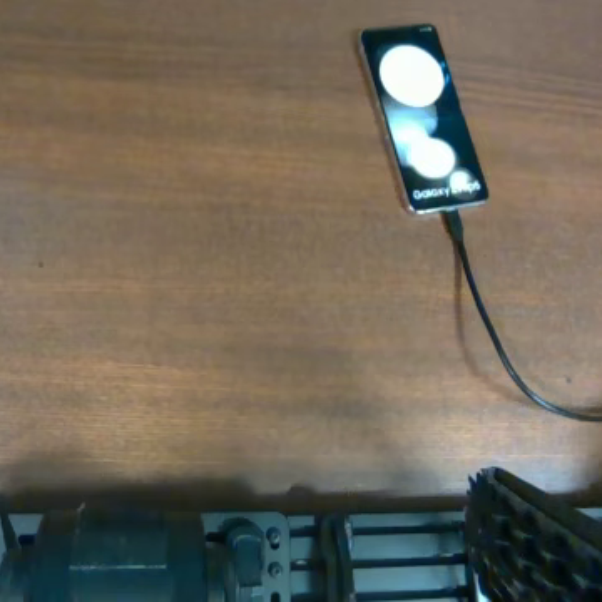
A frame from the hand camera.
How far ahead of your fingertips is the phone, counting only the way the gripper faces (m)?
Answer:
0.393 meters
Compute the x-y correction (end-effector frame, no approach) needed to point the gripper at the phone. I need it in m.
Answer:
Right by 0.161 meters / up by 0.011 meters
